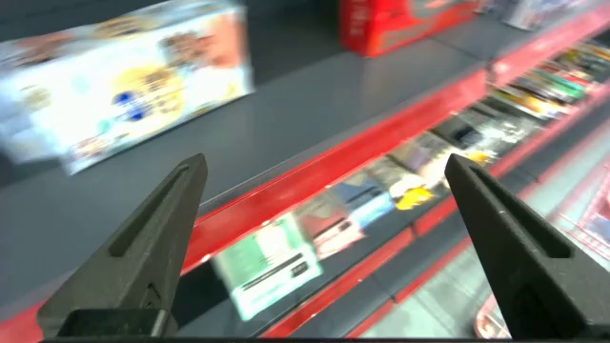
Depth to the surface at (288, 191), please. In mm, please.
304
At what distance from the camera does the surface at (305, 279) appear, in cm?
63.2
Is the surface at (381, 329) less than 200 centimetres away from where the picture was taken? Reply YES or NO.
YES
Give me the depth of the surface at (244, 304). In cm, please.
58.5
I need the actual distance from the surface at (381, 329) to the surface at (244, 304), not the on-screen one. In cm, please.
63.6
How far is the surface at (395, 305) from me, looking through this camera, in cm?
103.9
